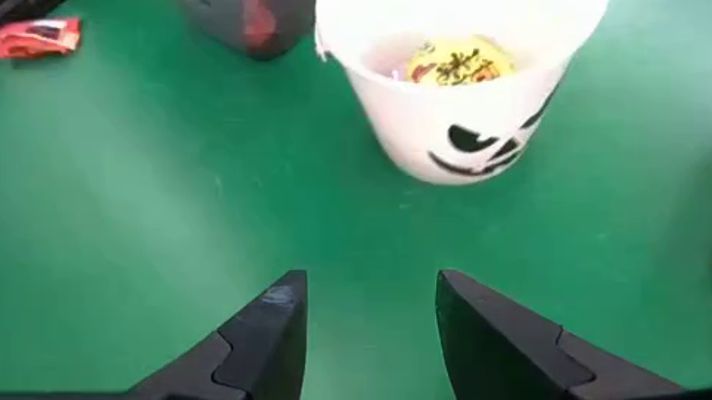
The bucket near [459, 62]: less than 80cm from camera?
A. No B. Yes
B.
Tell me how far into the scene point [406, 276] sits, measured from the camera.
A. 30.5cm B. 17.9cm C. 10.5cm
A.
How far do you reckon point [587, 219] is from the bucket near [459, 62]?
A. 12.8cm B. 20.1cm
A.
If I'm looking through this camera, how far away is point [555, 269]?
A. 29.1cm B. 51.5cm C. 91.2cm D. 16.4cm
A.
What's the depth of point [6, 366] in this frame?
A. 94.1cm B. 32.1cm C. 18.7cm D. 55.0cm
B.
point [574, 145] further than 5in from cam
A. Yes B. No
A.
